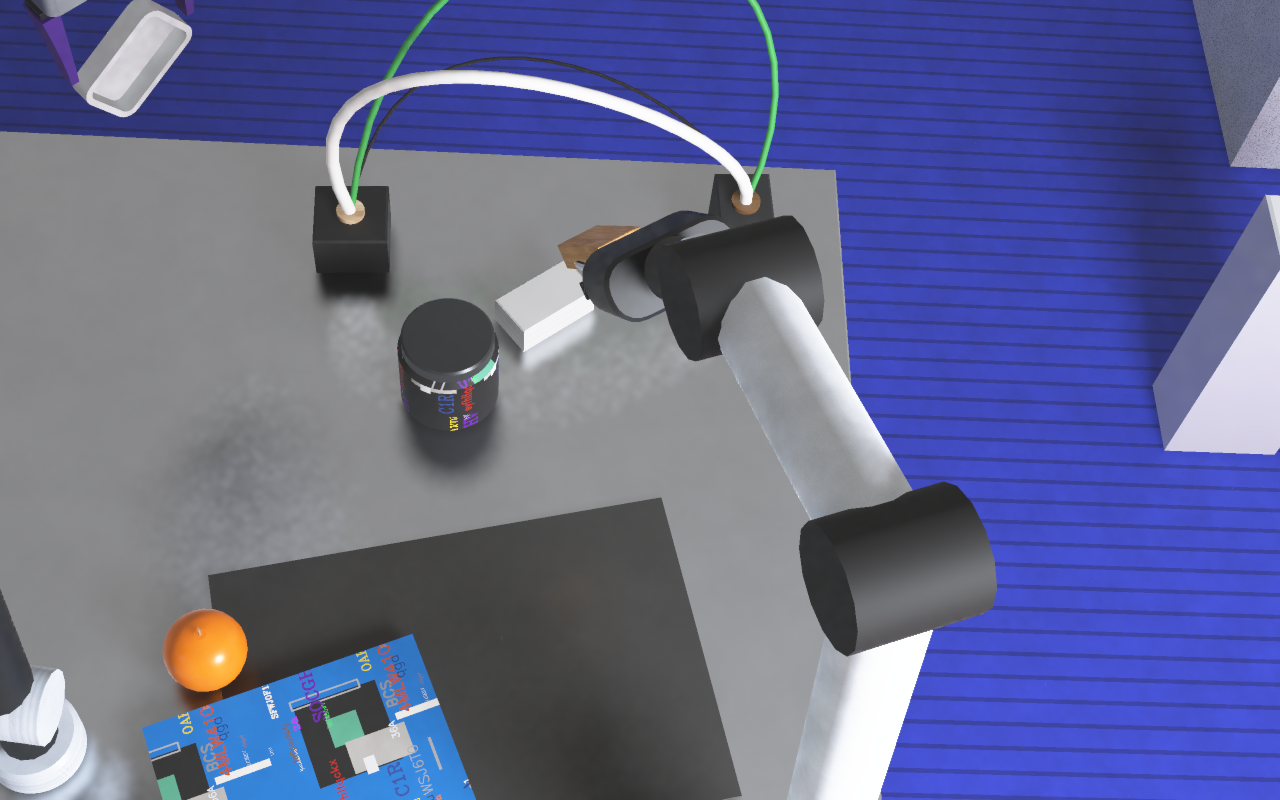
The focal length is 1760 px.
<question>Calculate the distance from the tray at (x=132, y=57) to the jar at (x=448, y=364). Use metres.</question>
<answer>0.36</answer>
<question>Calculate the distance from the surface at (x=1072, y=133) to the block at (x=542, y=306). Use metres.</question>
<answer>1.62</answer>
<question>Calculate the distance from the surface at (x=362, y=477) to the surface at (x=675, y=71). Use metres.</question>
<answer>1.59</answer>
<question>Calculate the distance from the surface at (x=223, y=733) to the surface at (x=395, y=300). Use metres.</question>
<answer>0.46</answer>
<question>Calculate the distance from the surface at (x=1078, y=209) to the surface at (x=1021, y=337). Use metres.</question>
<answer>0.29</answer>
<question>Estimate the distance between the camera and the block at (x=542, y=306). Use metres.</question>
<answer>1.64</answer>
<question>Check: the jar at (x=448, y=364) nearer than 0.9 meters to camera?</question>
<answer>no</answer>
